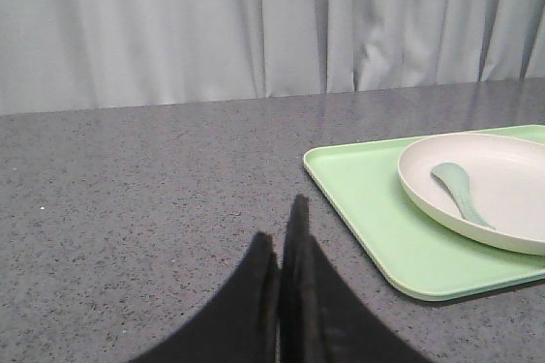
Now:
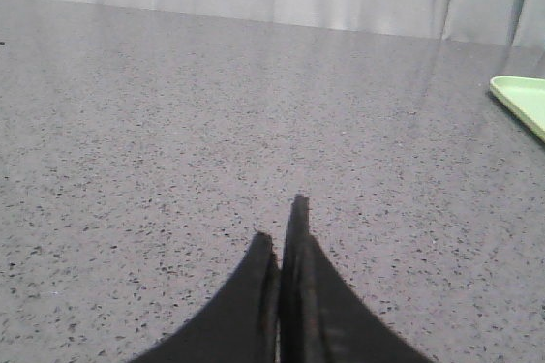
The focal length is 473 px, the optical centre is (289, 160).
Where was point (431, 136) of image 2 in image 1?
hidden
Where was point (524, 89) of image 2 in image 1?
[332, 156]
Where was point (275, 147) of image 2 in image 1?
[104, 305]
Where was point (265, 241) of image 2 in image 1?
on the gripper
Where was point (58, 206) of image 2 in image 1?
out of view
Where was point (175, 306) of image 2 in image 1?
out of view
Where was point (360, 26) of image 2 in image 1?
[188, 97]
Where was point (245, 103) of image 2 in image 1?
[71, 246]
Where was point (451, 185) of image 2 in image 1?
hidden
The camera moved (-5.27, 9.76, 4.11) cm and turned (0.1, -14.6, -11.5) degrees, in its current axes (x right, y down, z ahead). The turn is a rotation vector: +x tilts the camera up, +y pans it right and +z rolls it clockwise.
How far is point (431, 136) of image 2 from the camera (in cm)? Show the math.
In image 1: hidden, so can't triangulate
Estimated depth: about 38.5 cm
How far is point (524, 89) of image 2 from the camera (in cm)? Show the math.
In image 1: (332, 156)
Lens distortion: small
Without the rotation = (332, 156) rotated by (-0.1, 14.6, 11.5) degrees = (458, 178)
Shift in y = 178 - 89 = 89 px
Pixels from centre = 178 - 160 = 18 px
Depth = (focal length * move down - pixels from centre * move ahead) / shift = (473 * 9.76 - 18 * 4.11) / 89 = (4616.48 - 73.98) / 89 = 4542.5 / 89 = 51.0 cm
